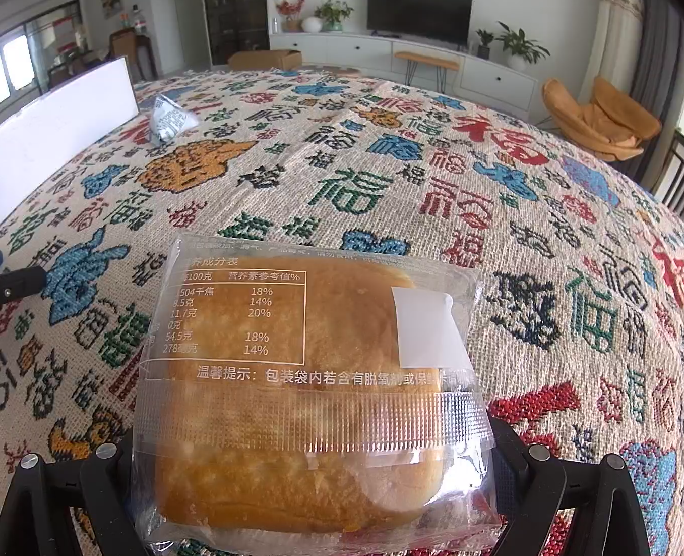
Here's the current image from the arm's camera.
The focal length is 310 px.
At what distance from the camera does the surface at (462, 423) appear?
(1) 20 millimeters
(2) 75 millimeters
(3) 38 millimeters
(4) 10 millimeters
2
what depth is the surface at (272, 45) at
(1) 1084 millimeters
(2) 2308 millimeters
2
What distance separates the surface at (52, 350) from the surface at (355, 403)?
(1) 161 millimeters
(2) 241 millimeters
1
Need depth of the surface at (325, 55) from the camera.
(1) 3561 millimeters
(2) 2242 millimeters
2
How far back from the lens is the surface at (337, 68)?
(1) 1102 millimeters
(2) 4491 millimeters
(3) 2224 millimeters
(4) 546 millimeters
3
